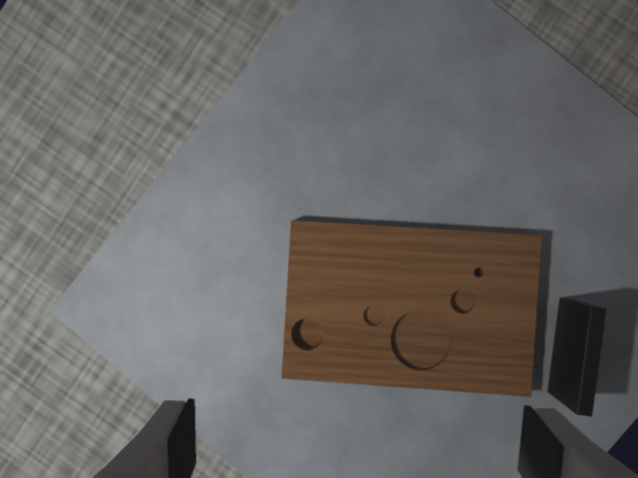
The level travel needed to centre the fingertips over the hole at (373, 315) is 0.03 m.
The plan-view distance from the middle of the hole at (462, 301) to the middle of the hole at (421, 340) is 0.05 m.
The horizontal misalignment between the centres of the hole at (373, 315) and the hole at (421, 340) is 0.04 m.
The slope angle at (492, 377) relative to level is 0 degrees.
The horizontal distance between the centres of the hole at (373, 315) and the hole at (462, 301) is 0.07 m.
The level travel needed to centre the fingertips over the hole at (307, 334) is 0.05 m.
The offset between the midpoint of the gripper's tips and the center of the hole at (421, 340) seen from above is 0.07 m.
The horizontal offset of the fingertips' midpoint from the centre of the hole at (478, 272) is 0.11 m.
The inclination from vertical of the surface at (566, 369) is 0 degrees.
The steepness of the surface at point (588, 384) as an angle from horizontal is 0 degrees.
